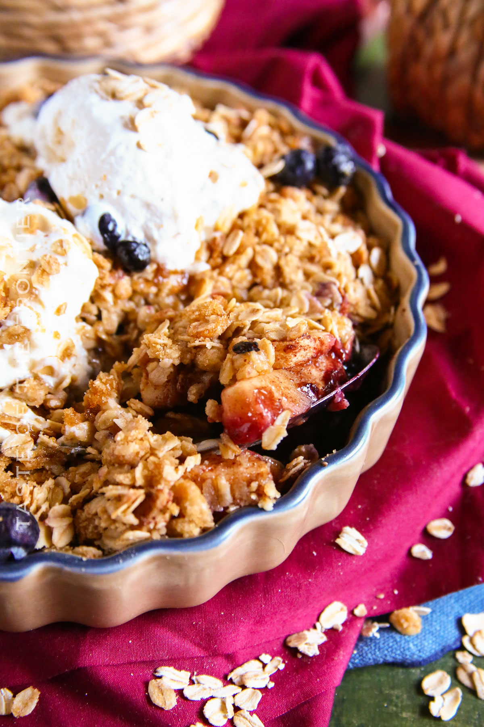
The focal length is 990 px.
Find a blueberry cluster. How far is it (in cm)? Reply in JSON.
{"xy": [318, 167], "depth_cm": 33.1}
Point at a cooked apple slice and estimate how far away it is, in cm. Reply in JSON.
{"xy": [278, 396], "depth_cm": 25.7}
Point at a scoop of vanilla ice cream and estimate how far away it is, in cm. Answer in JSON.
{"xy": [141, 163], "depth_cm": 28.9}
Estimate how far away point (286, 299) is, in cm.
29.3
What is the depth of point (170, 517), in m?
0.25
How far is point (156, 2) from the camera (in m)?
0.40
